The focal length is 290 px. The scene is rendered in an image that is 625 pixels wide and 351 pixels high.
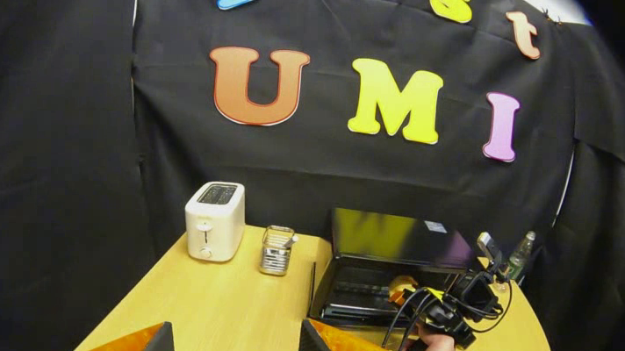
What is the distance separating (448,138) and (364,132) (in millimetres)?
305

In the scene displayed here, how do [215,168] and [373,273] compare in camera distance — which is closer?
[373,273]

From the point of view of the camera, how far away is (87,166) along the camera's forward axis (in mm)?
560

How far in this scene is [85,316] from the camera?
1.756 feet

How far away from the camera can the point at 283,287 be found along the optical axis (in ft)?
1.826

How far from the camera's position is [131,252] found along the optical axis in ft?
2.461

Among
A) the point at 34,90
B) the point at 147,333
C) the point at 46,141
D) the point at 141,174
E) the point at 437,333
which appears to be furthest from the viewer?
the point at 141,174

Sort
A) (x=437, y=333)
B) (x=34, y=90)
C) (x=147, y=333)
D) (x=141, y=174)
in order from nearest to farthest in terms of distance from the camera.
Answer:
1. (x=147, y=333)
2. (x=437, y=333)
3. (x=34, y=90)
4. (x=141, y=174)

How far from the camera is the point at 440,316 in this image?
306 millimetres

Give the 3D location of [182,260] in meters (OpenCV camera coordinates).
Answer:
(-0.301, 0.224, 0.577)

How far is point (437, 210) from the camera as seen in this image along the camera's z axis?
3.042 ft

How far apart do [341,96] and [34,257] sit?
100.7 centimetres

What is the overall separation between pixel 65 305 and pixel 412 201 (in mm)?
1155

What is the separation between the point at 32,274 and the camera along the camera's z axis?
1.245ft

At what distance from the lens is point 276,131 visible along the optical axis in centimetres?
85.0

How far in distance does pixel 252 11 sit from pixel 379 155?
66.1 cm

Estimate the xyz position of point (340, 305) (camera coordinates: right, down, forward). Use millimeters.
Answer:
(62, 267, 466)

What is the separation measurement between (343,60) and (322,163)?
1.256 ft

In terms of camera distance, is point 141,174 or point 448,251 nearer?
point 448,251

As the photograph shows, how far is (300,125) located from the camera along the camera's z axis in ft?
2.809

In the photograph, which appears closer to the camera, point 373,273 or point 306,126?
point 373,273

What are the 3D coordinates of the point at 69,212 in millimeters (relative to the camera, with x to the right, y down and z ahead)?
(-610, 90, 511)

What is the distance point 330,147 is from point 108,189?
0.685m
